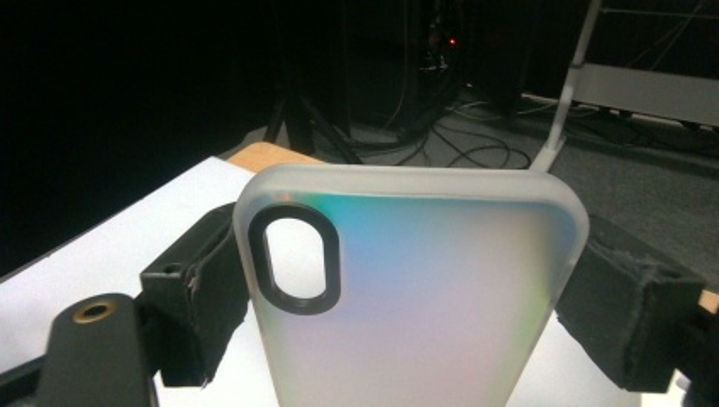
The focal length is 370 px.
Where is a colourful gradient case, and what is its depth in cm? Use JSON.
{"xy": [453, 243], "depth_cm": 6.9}
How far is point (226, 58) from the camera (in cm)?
132.9
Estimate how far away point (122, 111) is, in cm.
103.6
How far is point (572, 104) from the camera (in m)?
1.64
